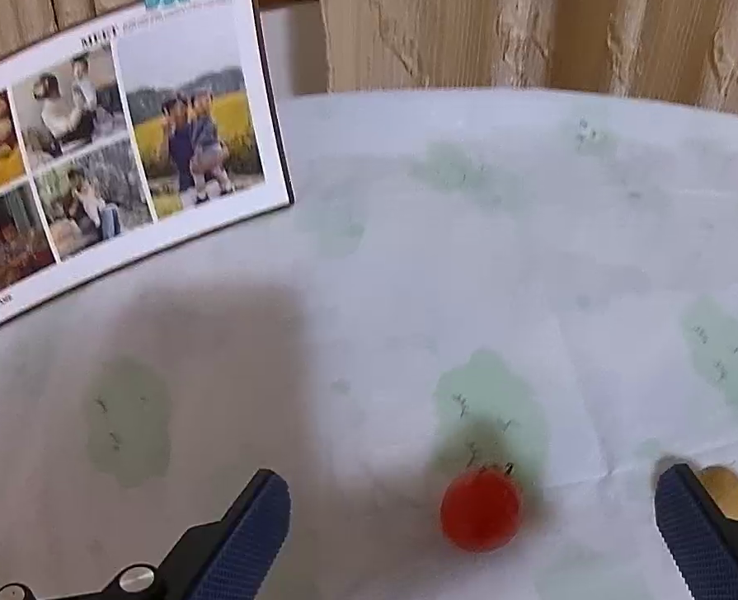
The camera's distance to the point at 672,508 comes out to 0.087 m.
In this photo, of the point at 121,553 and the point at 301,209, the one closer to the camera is the point at 121,553.
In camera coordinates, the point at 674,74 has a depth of 0.543 m.
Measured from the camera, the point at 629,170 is 0.311 m away.
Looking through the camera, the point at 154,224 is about 0.272 m away.
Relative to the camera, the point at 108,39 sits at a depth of 0.222 m.
